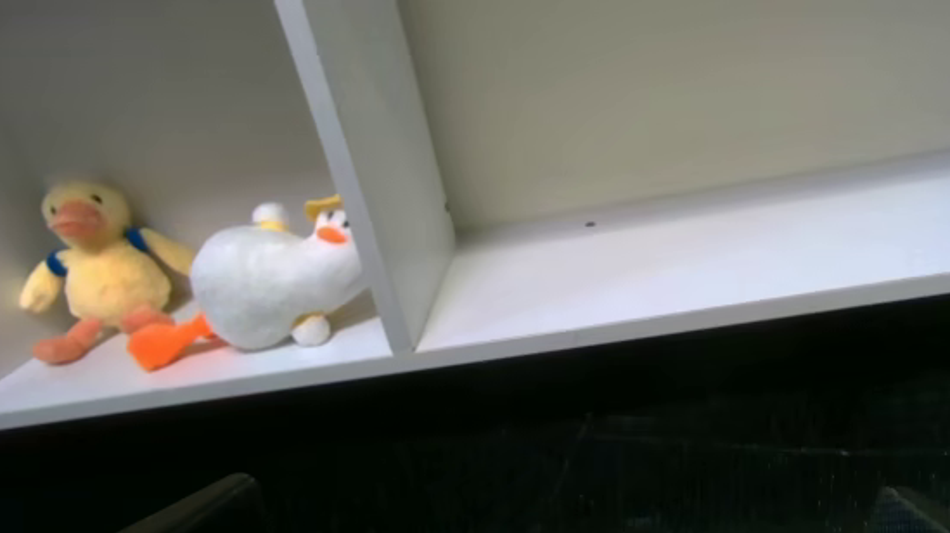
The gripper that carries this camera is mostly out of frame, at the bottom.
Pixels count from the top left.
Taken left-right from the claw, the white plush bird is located 15.2 centimetres to the left.
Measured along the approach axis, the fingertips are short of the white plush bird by 22.6 centimetres.
